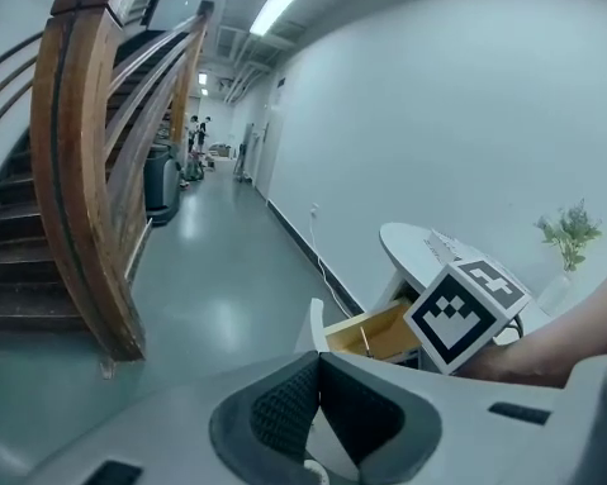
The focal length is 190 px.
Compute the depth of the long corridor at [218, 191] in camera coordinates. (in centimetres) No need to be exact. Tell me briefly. Close to 279 centimeters.
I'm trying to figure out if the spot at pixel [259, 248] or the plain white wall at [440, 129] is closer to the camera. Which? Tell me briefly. Looks like the plain white wall at [440, 129].
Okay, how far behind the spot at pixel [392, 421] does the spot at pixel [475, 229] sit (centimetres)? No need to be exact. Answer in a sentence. It's 54 centimeters farther away.
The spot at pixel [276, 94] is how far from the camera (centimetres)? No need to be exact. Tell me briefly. Depth: 265 centimeters.
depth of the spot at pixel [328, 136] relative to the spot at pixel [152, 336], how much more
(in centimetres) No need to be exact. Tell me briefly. Approximately 76 centimeters.
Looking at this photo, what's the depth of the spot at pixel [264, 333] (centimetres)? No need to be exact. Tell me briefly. 92 centimeters from the camera.
